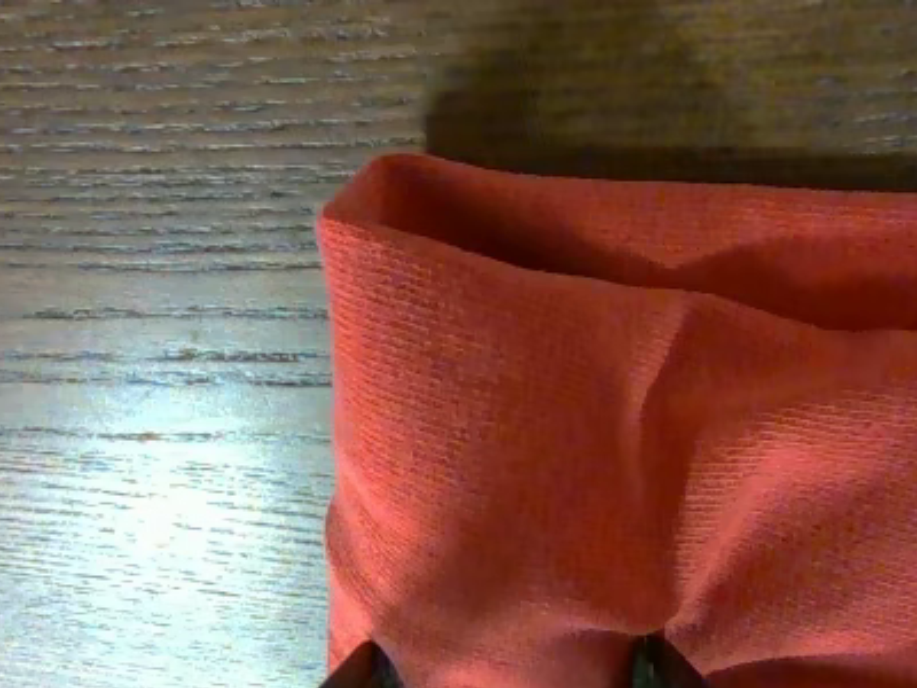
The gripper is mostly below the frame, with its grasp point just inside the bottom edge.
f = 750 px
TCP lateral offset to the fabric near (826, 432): right by 3.6cm
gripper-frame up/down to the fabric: up by 3.3cm
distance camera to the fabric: 8.4cm
